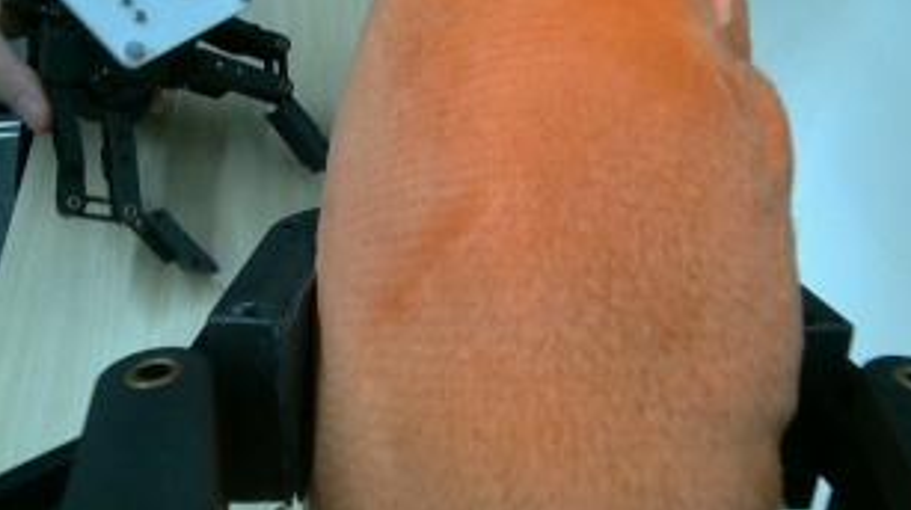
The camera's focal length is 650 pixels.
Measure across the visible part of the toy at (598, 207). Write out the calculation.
True size ~ 5.2 cm
Edge pixels: (324, 207), (790, 207)
Apparent size = 790 - 324 = 466 px
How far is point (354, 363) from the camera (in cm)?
7.0
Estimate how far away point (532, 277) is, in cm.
6.0
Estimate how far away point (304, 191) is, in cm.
35.0
